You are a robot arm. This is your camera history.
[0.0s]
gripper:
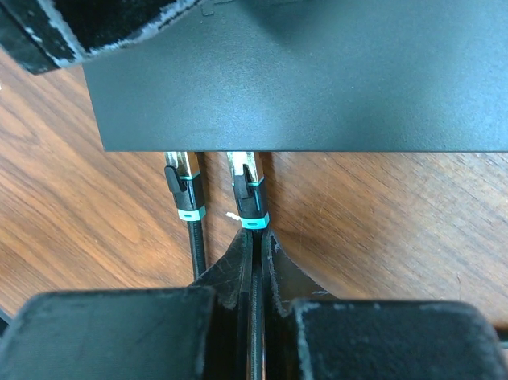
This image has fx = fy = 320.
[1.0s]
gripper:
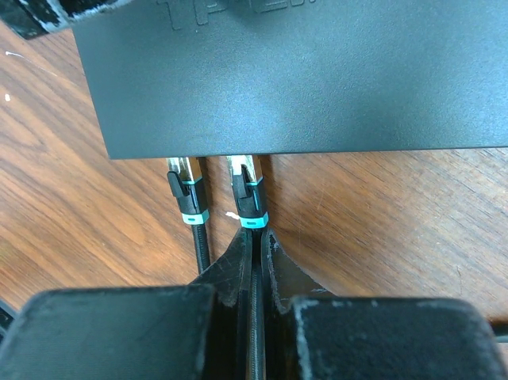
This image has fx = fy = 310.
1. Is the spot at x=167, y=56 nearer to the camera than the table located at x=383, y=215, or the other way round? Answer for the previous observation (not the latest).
The spot at x=167, y=56 is closer to the camera.
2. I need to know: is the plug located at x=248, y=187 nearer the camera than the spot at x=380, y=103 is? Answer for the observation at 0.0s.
No.
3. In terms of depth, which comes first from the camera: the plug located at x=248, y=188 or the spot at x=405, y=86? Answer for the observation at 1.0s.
Should be the spot at x=405, y=86.
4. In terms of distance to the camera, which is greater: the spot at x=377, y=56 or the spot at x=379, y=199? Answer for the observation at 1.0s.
The spot at x=379, y=199 lies farther out.
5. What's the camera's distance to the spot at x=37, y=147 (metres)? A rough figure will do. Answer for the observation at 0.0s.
Estimated at 0.18 meters.
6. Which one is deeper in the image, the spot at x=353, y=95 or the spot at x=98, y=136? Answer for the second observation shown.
The spot at x=98, y=136 sits farther back.
